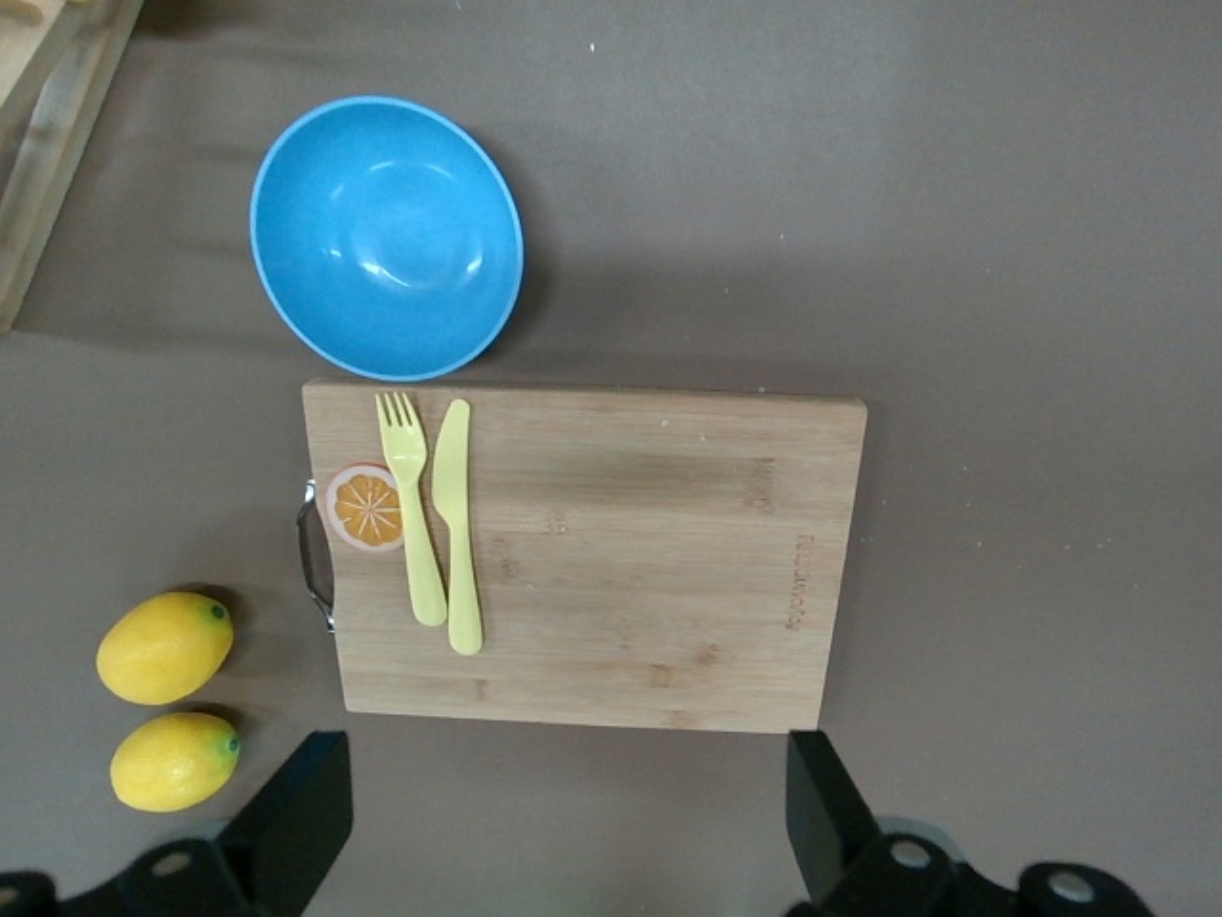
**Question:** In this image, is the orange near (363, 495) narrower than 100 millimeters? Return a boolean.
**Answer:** true

